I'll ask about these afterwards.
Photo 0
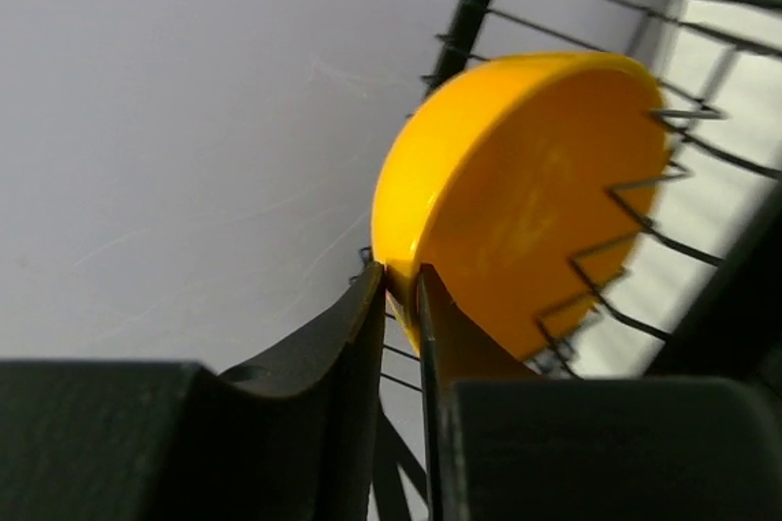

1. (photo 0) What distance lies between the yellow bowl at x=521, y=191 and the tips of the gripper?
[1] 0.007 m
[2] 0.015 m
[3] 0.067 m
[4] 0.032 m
3
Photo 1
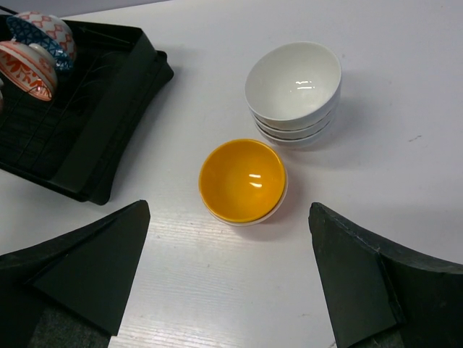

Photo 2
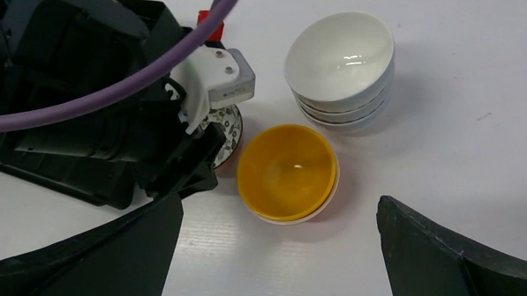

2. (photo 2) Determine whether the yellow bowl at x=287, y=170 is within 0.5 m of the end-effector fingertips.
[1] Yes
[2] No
1
